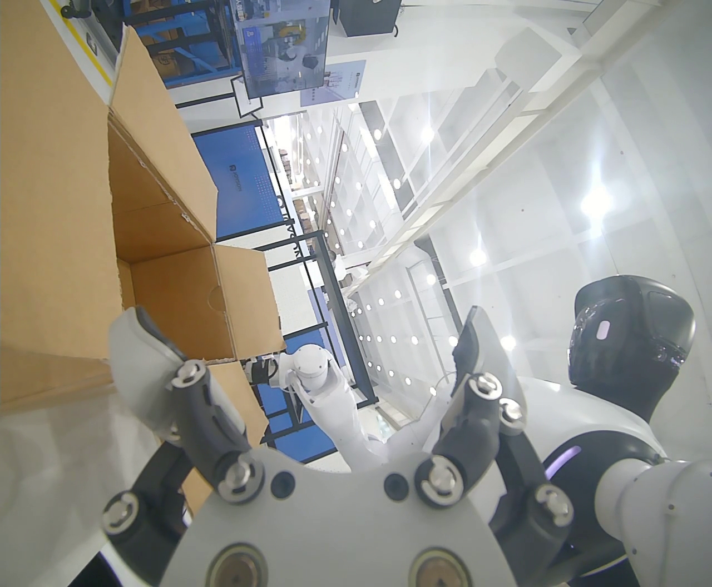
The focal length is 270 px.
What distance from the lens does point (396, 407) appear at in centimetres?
668.1

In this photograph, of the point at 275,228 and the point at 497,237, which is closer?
the point at 275,228

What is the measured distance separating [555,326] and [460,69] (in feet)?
15.287

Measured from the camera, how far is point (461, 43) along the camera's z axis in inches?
129.85

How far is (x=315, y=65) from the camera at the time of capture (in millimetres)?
2447

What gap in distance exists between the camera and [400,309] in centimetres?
681.2

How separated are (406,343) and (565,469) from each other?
6.749 m

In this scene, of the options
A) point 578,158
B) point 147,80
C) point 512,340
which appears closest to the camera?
point 147,80

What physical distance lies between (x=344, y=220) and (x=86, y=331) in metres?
6.401

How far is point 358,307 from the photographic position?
738.6 centimetres

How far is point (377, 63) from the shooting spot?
3.166 metres

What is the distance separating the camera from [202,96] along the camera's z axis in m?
2.767

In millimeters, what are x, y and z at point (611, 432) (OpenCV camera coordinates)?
(338, 167, 304)

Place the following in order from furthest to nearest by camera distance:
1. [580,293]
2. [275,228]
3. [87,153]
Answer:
1. [275,228]
2. [580,293]
3. [87,153]

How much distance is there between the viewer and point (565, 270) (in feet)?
15.064

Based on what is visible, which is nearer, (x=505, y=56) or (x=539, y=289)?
(x=505, y=56)

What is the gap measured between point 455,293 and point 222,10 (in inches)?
228.62

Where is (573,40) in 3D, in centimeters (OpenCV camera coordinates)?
(343.0, -380.0, 341.6)

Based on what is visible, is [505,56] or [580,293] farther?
[505,56]

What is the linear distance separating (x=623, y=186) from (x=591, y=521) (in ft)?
19.379

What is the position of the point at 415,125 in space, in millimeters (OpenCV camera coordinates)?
(1383, -3191, 4805)

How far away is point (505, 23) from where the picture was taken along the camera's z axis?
129.22 inches

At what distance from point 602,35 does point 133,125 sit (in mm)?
6078
